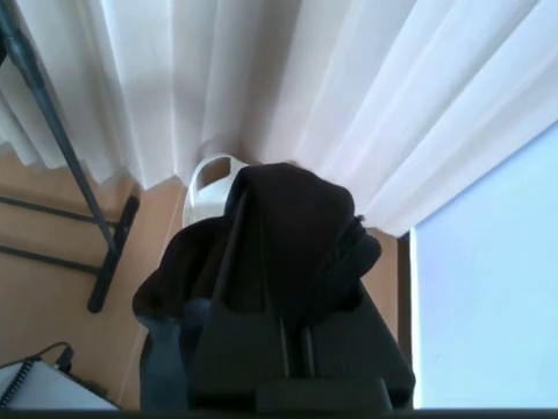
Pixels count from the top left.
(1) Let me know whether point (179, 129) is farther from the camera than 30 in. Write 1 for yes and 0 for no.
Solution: 1
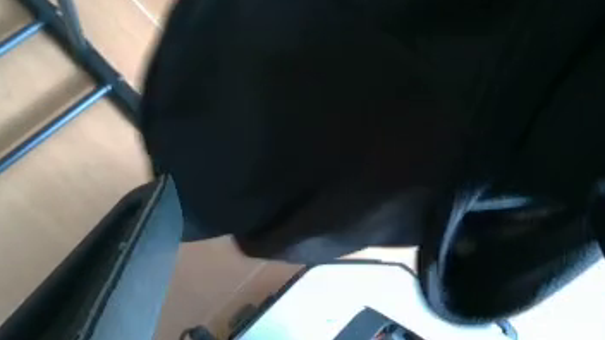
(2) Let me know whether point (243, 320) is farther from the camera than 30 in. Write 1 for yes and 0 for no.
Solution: 1
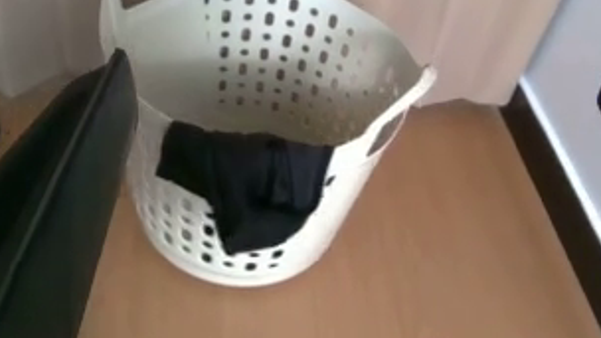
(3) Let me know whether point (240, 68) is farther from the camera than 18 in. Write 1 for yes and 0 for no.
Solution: 1
